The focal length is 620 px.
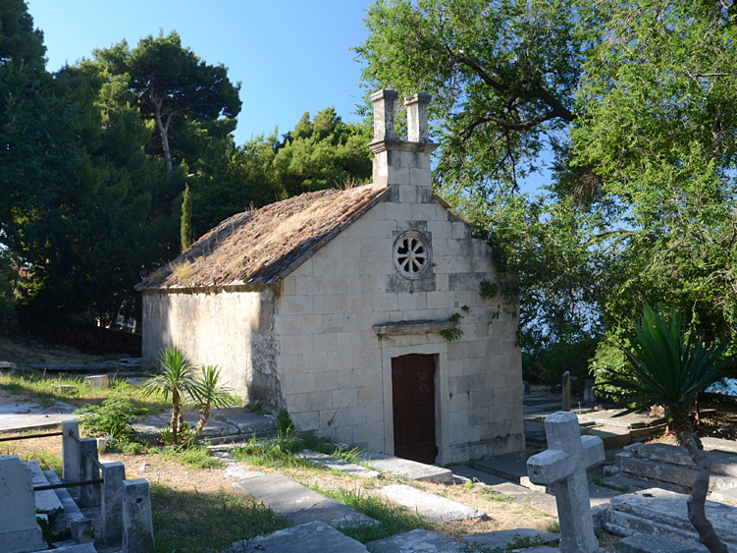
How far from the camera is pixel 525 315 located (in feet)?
44.9

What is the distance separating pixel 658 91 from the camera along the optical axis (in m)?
12.1

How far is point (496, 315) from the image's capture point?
528 inches

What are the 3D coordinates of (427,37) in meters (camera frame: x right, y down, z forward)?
(1.66, -6.73, 17.58)

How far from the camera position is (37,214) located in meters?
23.9

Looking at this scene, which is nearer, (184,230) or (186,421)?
(186,421)

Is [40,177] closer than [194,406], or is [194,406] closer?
[194,406]

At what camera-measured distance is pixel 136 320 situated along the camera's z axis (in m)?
27.0

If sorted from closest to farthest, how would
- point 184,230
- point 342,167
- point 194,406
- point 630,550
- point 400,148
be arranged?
point 630,550, point 194,406, point 400,148, point 184,230, point 342,167

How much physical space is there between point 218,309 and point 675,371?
8970 millimetres

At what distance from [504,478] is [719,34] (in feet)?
31.2

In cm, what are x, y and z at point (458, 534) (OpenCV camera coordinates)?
(91, 260, 627)

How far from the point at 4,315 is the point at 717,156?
20757mm

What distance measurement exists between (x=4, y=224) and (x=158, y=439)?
1731 centimetres

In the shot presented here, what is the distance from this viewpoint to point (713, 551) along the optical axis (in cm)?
355

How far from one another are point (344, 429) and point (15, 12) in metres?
25.1

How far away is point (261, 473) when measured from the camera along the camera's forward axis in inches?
333

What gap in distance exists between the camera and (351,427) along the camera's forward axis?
38.2 ft

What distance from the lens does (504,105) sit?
18722 millimetres

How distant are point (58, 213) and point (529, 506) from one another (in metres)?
21.4

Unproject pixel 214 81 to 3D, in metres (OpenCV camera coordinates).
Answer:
(-8.62, -10.93, 34.84)

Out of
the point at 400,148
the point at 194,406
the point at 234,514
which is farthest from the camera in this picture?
the point at 400,148

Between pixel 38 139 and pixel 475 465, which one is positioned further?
pixel 38 139
